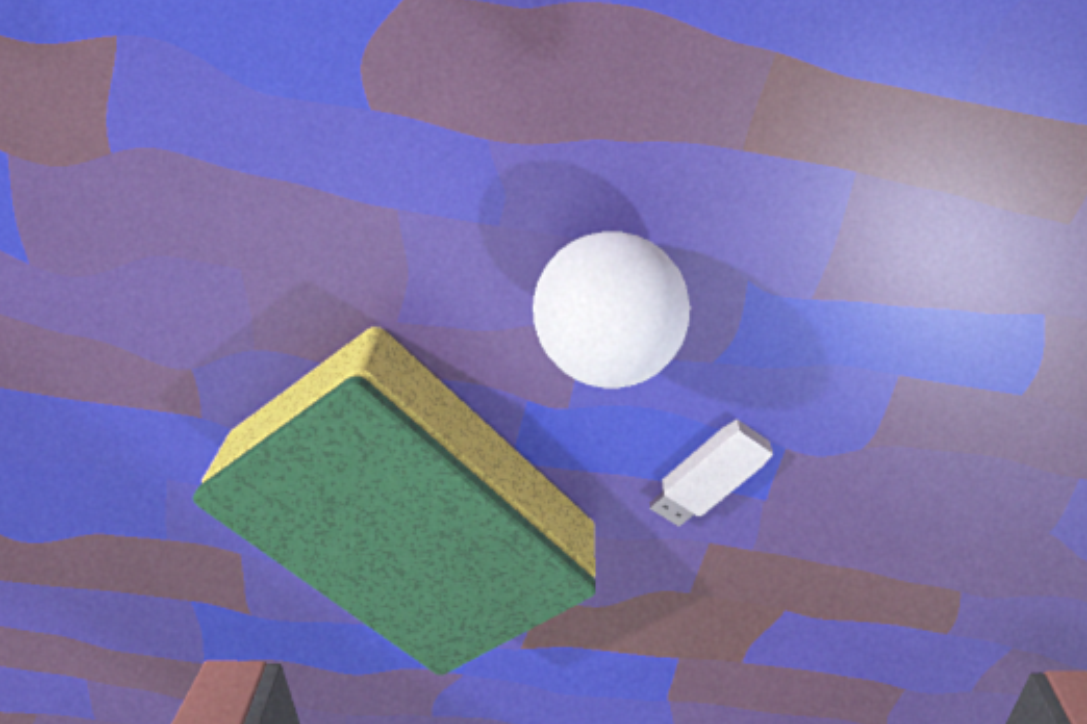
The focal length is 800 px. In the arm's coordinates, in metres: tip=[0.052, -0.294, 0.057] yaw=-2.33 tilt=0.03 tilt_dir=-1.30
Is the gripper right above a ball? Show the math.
Ball: pixel (611, 308)
Spot straight below the gripper: (622, 353)
Gap right in the picture ≈ -0.003 m
Gap up in the picture ≈ 0.011 m
Picture right, in the arm's axes = (cos(yaw), sin(yaw)) = (cos(-2.33), sin(-2.33)) = (-0.688, -0.725)
Picture up, in the arm's axes = (-sin(yaw), cos(yaw)) = (0.725, -0.688)
Move = gap right × picture right + gap up × picture up = -0.003 × (-0.688, -0.725) + 0.011 × (0.725, -0.688) = (0.010, -0.005) m
New position = tip + move = (0.052, -0.294) + (0.010, -0.005) = (0.062, -0.299) m
Length of the move = √(0.010² + (-0.005)²) = 0.011 m
Lined up (within 0.02 m)? 0.011 < 0.02, so yes
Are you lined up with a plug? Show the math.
Plug: pixel (711, 473)
Spot straight below the gripper: (622, 353)
Gap right in the picture ≈ 0.033 m
Gap up in the picture ≈ -0.073 m
Picture right, in the arm's axes = (cos(yaw), sin(yaw)) = (cos(-2.33), sin(-2.33)) = (-0.688, -0.725)
Picture up, in the arm's axes = (-sin(yaw), cos(yaw)) = (0.725, -0.688)
Move = gap right × picture right + gap up × picture up = 0.033 × (-0.688, -0.725) + (-0.073) × (0.725, -0.688) = (-0.076, 0.026) m
New position = tip + move = (0.052, -0.294) + (-0.076, 0.026) = (-0.024, -0.268) m
Length of the move = √((-0.076)² + 0.026²) = 0.080 m
Lined up (within 0.02 m)? 0.080 ≥ 0.02, so no
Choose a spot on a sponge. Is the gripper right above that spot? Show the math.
Sponge: pixel (402, 506)
Spot straight below the gripper: (622, 353)
Gap right in the picture ≈ -0.065 m
Gap up in the picture ≈ -0.064 m
Picture right, in the arm's axes = (cos(yaw), sin(yaw)) = (cos(-2.33), sin(-2.33)) = (-0.688, -0.725)
Picture up, in the arm's axes = (-sin(yaw), cos(yaw)) = (0.725, -0.688)
Move = gap right × picture right + gap up × picture up = -0.065 × (-0.688, -0.725) + (-0.064) × (0.725, -0.688) = (-0.002, 0.091) m
New position = tip + move = (0.052, -0.294) + (-0.002, 0.091) = (0.050, -0.203) m
Length of the move = √((-0.002)² + 0.091²) = 0.091 m
Lined up (within 0.02 m)? 0.091 ≥ 0.02, so no
